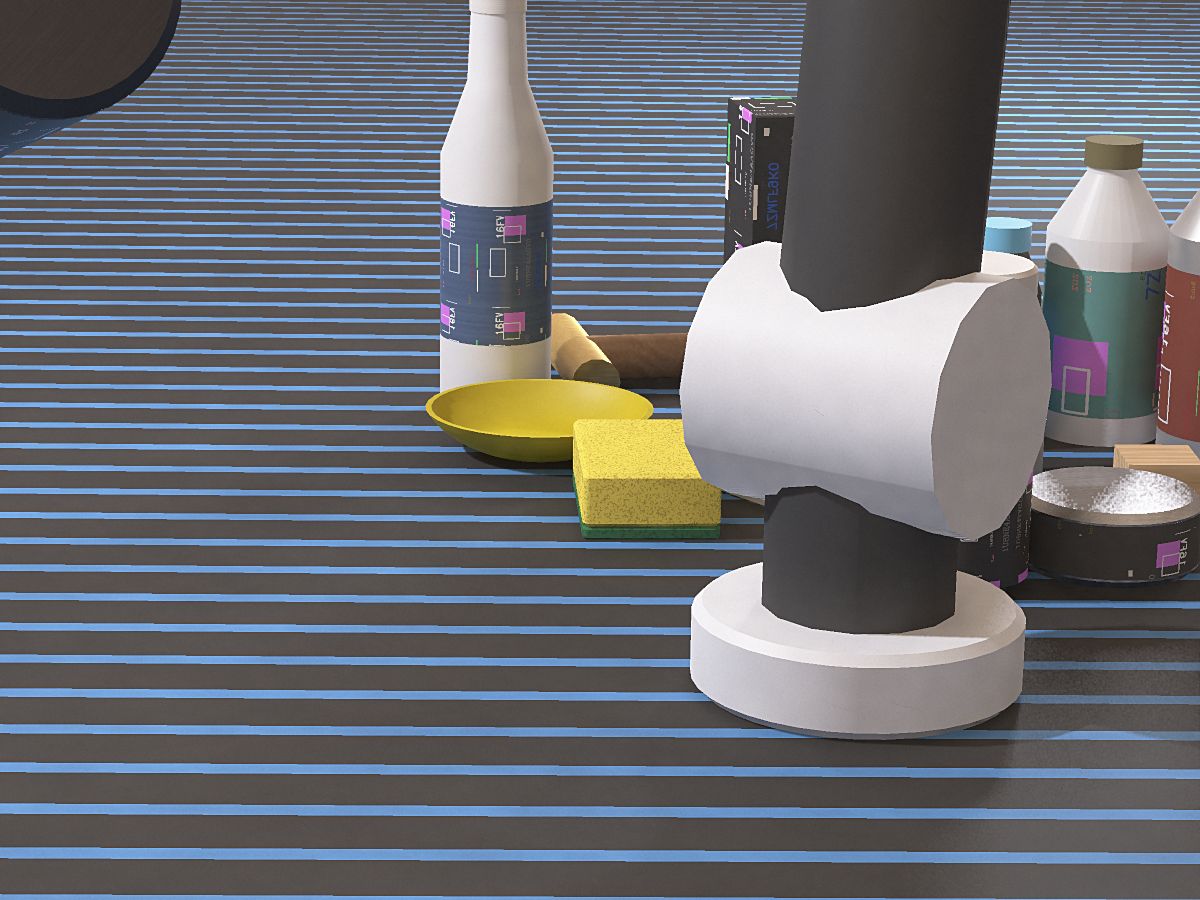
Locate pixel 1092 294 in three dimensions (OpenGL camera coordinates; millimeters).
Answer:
(255, 80, -1625)

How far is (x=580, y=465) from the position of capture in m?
1.490

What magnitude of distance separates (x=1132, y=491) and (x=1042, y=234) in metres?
0.755

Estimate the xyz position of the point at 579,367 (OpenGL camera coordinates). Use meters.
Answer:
(-0.011, 0.045, -1.699)

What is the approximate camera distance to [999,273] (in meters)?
1.359

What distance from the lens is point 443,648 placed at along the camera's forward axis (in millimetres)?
1321

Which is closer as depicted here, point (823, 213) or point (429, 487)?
point (823, 213)

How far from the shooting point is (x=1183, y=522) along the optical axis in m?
1.413

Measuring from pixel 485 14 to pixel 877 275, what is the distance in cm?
48.8

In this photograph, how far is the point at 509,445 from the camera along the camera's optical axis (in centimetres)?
157.0

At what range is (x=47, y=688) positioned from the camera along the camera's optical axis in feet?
4.155

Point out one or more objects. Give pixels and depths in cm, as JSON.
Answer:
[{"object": "sponge", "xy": [640, 482], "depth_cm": 146.5}, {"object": "bowl", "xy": [530, 415], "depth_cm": 166.1}]

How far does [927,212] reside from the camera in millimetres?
1205

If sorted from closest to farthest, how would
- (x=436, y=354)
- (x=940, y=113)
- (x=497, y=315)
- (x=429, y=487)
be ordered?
(x=940, y=113)
(x=429, y=487)
(x=497, y=315)
(x=436, y=354)

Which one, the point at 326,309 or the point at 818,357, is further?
the point at 326,309

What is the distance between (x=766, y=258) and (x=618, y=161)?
117.5 centimetres

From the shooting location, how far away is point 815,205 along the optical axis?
1217mm

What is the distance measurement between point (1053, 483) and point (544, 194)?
1.154 feet
